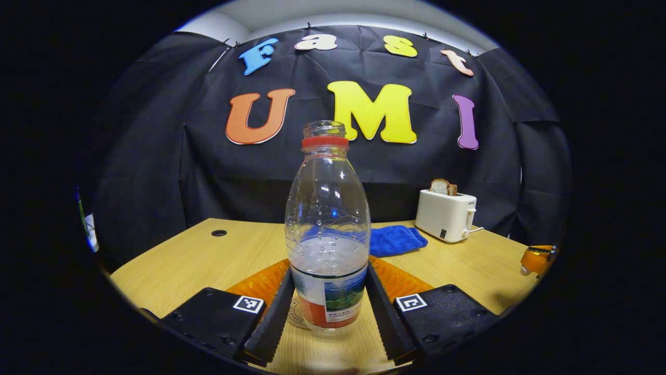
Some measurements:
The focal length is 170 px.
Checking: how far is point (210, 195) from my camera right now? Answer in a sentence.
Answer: Point (210, 195) appears at a camera distance of 21.3in.
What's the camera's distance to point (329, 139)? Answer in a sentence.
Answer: From the look of it, point (329, 139) is 3.8in from the camera.
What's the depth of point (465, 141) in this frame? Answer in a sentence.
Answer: Point (465, 141) appears at a camera distance of 19.6in.
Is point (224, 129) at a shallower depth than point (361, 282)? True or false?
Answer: False
